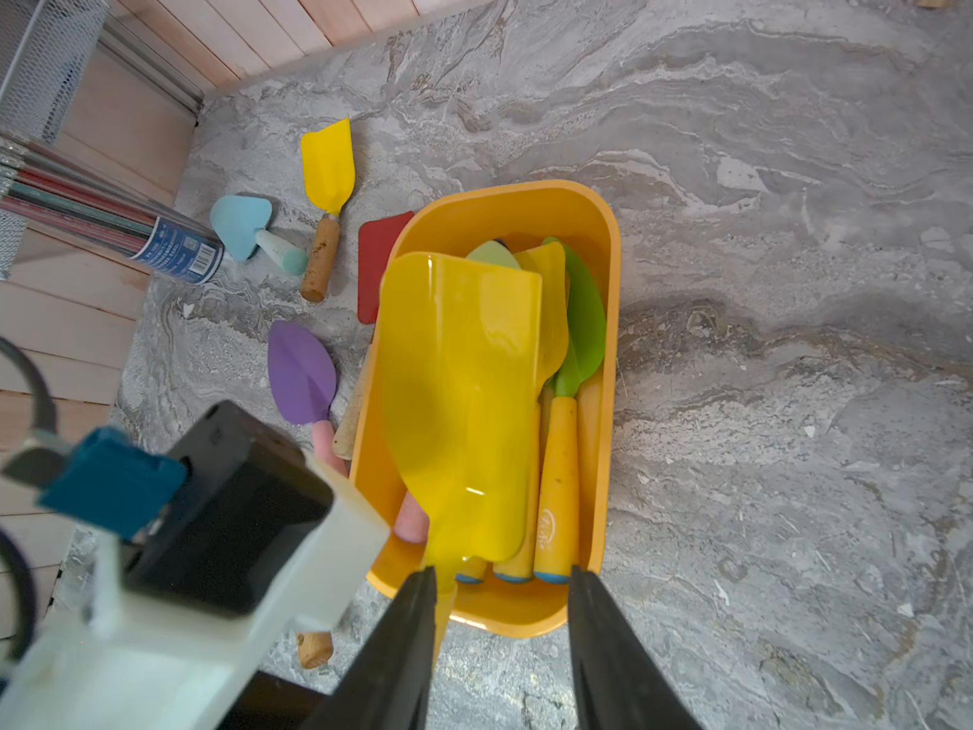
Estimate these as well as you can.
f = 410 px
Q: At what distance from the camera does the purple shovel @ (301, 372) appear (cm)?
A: 39.0
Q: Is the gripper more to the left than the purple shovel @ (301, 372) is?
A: no
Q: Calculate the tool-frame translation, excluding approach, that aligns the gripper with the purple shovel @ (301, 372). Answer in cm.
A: left by 19.7 and down by 9.6
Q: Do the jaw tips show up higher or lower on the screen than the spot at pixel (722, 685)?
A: higher
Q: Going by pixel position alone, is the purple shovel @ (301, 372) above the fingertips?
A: yes
